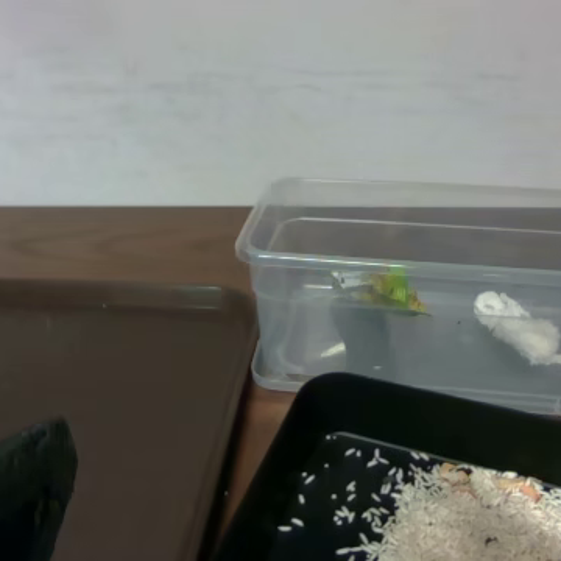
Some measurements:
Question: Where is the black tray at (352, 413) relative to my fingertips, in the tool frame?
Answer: right 2.1 centimetres, then down 12.9 centimetres, then forward 17.1 centimetres

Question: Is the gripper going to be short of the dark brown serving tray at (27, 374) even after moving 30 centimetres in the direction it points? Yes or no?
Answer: no

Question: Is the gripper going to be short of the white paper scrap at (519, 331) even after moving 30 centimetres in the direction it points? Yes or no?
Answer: no

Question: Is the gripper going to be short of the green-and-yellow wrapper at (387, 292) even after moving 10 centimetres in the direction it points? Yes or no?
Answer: yes

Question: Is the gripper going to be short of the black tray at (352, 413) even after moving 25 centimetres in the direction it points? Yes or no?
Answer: no

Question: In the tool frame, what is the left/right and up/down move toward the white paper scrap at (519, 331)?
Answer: right 12.2 centimetres, then down 8.5 centimetres

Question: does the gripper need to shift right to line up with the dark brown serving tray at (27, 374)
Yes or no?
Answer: no

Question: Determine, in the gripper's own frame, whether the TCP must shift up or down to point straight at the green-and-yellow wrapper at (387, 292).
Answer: down

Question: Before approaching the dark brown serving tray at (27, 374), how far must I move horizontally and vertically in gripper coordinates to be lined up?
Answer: left 20.7 centimetres, then down 14.0 centimetres

